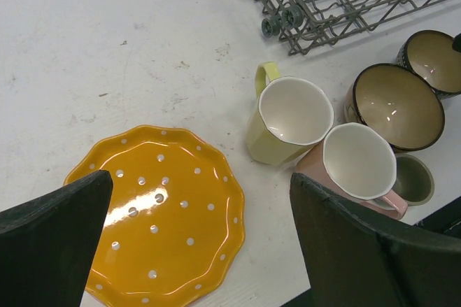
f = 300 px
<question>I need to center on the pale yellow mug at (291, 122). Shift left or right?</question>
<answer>My answer: right.</answer>
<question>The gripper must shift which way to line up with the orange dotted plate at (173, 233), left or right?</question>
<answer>For the orange dotted plate at (173, 233), it's left.</answer>
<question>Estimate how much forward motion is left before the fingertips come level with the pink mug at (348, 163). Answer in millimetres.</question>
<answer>Still 120 mm.</answer>
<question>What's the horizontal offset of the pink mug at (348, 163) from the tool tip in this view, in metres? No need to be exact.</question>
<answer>0.16 m right, roughly.</answer>
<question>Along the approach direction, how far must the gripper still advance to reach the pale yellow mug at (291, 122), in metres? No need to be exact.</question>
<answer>About 0.16 m along the axis.</answer>
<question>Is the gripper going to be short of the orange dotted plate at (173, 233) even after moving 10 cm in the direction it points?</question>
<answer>No</answer>
